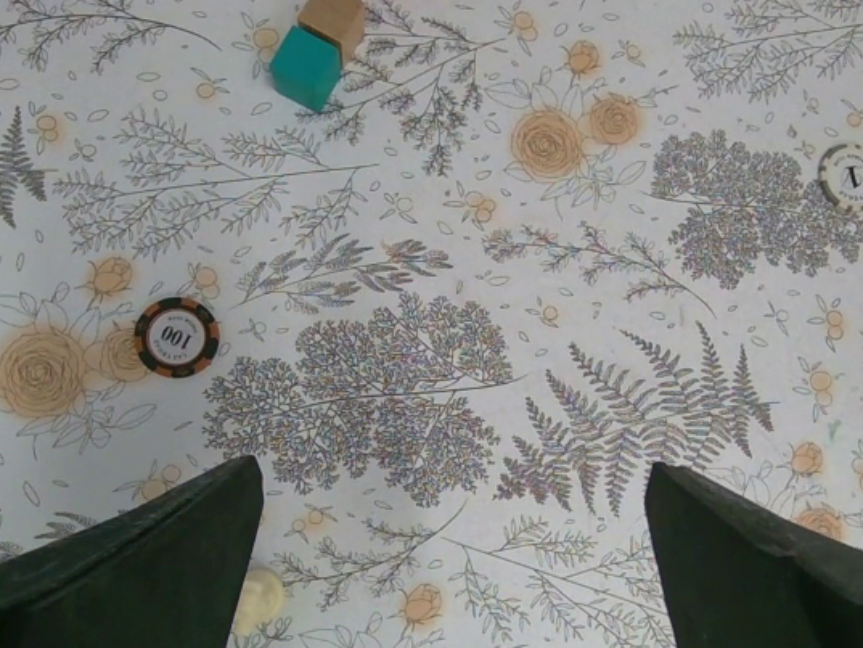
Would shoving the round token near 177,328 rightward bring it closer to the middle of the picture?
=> yes
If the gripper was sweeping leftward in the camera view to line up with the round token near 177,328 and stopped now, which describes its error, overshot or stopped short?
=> stopped short
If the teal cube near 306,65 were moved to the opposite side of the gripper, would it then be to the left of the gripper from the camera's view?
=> no
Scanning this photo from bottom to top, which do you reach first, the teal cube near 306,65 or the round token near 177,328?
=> the round token
